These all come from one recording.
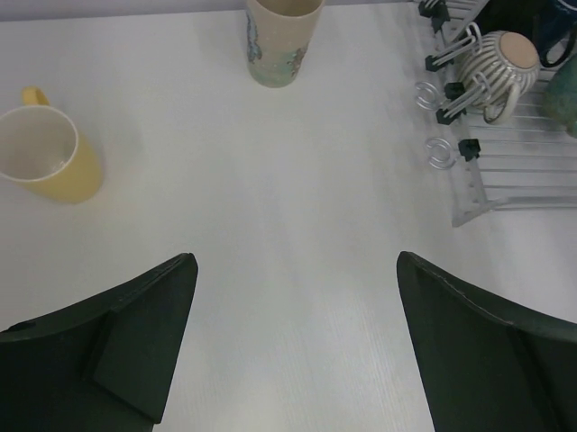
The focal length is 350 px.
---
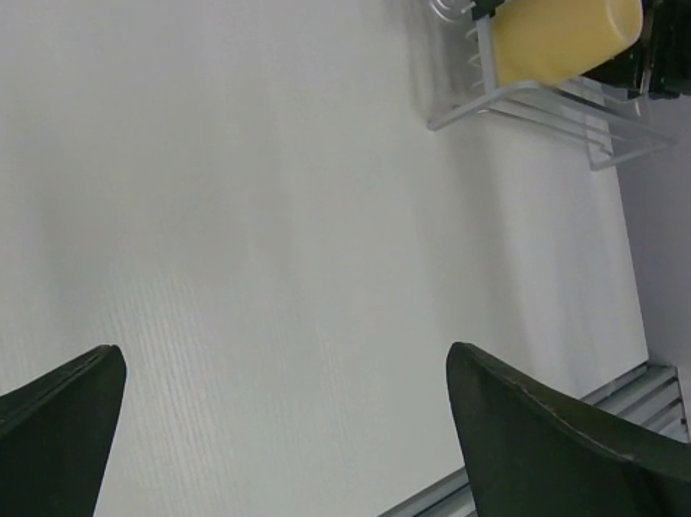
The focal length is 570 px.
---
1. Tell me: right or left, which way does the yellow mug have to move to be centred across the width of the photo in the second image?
left
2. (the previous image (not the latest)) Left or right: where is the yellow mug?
left
